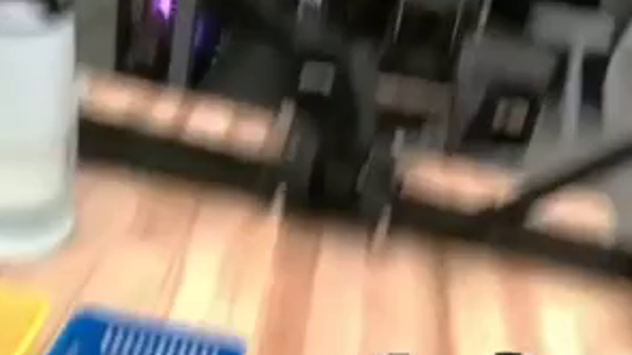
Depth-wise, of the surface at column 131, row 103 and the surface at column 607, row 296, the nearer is the surface at column 607, row 296.
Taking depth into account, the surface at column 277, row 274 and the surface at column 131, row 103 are 12.5 in apart.
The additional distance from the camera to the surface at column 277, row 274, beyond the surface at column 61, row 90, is 3.7 in.
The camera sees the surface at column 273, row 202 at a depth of 28.2 in.
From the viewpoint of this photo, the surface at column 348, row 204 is 28.3 in away.
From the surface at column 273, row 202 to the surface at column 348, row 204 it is 3.0 in.
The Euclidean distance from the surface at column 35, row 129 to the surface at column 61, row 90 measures 1.3 in.
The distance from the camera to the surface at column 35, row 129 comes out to 20.9 in.
